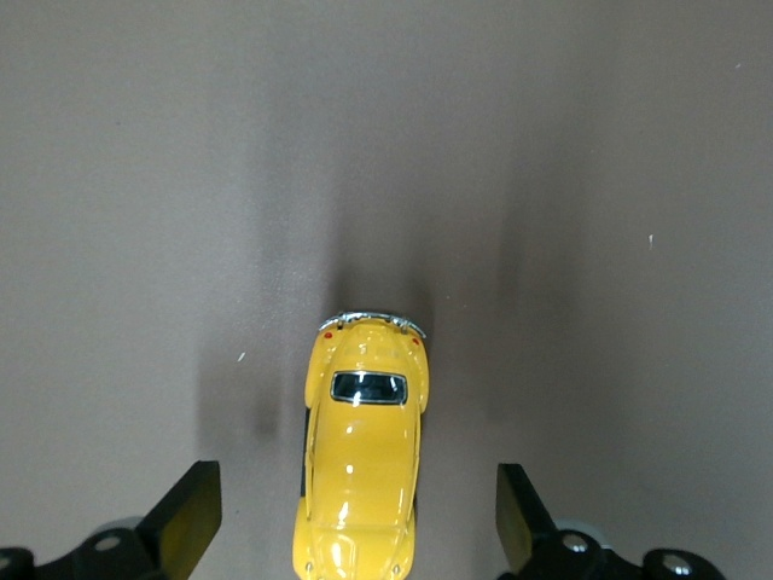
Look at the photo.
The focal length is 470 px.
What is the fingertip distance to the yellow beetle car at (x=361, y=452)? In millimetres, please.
18 millimetres.

